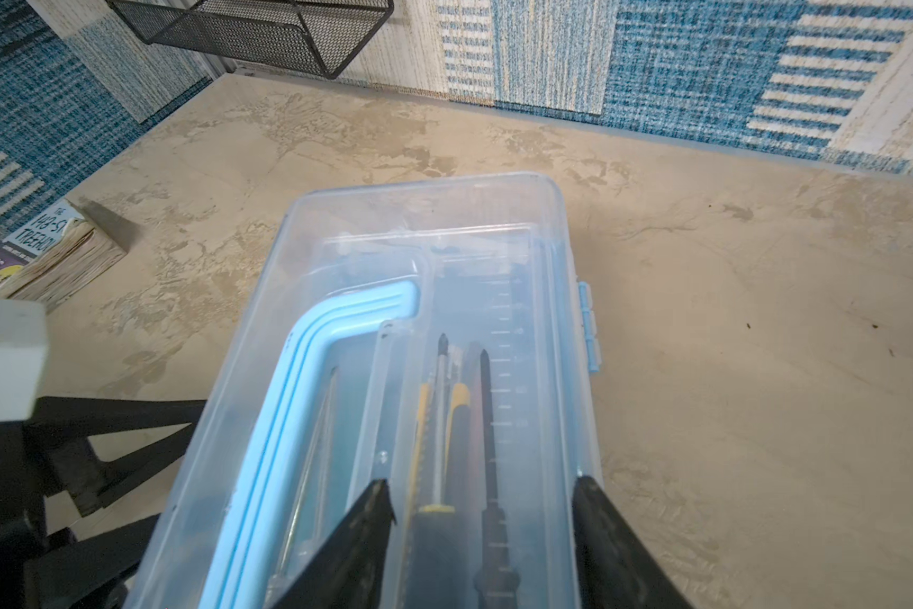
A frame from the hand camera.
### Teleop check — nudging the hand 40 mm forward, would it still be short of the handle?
yep

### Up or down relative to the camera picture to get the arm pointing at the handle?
up

